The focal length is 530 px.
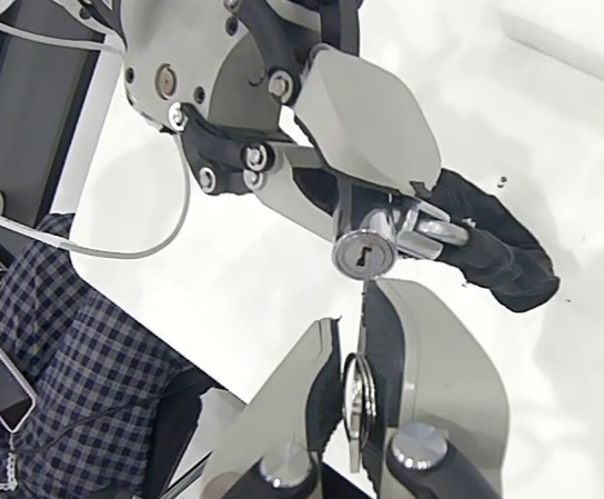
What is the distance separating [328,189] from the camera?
188 millimetres

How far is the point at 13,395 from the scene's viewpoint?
31.62 inches

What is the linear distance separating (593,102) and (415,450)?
1.294 feet

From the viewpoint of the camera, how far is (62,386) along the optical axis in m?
0.76

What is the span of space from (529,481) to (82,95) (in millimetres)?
1006

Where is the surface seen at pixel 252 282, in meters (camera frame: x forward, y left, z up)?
(0.544, 0.052, -0.035)

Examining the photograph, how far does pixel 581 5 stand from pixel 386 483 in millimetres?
393

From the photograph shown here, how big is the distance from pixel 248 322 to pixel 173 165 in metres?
0.20

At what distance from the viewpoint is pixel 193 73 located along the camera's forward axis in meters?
0.20

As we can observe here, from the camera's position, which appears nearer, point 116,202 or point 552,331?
point 552,331

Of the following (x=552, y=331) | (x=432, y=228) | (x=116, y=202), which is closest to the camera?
(x=432, y=228)

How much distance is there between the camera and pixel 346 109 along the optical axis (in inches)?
6.09

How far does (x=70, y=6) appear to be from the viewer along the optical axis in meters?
0.24

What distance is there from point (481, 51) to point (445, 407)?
41.6 cm

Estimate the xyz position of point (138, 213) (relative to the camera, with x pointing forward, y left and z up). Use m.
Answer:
(0.638, 0.188, 0.037)

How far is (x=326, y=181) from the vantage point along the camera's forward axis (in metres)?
0.19

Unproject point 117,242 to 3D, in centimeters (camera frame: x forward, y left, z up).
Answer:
(65.6, 21.8, 0.5)

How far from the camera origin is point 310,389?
4.05 inches

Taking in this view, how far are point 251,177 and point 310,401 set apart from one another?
113mm

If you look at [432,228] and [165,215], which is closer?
[432,228]

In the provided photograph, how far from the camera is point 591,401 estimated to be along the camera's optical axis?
1.193ft

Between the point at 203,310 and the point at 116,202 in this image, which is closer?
the point at 203,310

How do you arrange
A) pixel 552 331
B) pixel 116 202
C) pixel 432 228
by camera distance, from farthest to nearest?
pixel 116 202
pixel 552 331
pixel 432 228
